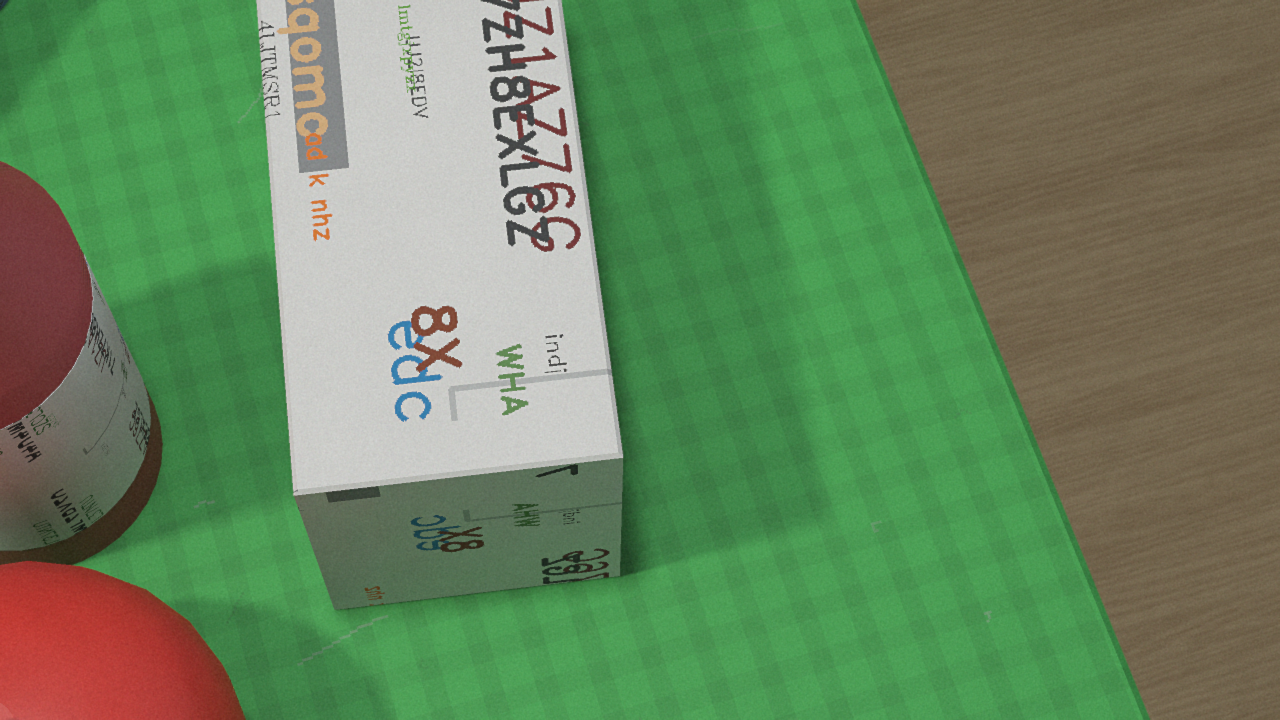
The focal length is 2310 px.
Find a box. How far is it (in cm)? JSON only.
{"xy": [438, 298], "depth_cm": 42.8}
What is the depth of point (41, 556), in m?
0.47
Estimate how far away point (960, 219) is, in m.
1.50
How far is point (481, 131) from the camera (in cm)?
44.2
